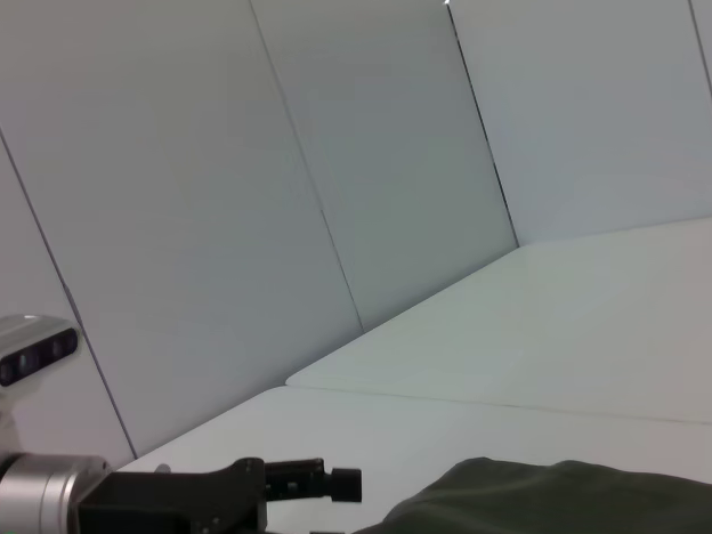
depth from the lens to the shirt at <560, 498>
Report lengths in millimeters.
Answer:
456 mm, roughly.
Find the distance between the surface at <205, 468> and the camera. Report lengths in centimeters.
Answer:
Maybe 75.2 cm.
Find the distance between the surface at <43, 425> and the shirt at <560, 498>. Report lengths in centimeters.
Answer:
Roughly 62.1 cm.
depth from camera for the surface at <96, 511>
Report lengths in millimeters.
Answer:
Close to 324 mm.
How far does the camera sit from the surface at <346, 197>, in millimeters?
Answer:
1105 mm, roughly.
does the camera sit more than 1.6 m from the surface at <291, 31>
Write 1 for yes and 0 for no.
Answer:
0
